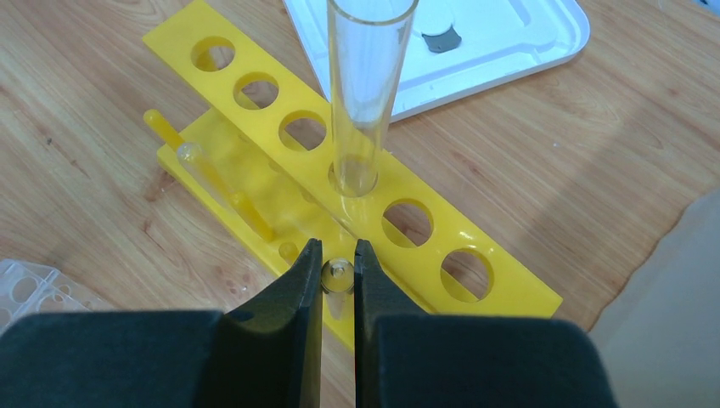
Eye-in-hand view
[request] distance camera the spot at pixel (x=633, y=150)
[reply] 26.9 cm
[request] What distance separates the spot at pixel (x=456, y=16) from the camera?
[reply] 30.2 cm
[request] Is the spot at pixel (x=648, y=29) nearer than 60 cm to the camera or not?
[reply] yes
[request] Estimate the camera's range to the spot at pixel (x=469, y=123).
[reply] 27.4 cm
